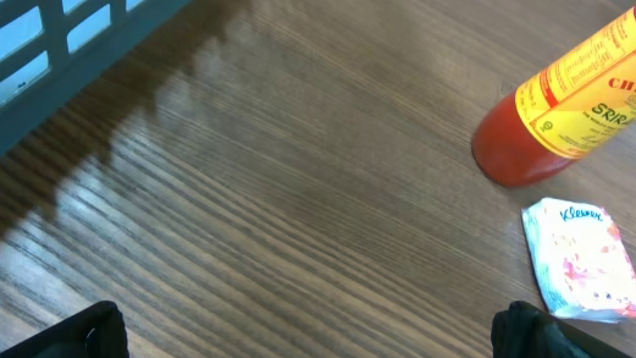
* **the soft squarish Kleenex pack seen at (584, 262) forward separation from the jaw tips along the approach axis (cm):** 12.4
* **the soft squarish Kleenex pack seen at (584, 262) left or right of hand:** right
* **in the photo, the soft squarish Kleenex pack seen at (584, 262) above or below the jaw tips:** above
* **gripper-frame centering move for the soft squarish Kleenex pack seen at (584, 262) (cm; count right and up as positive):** [16.4, -7.7]
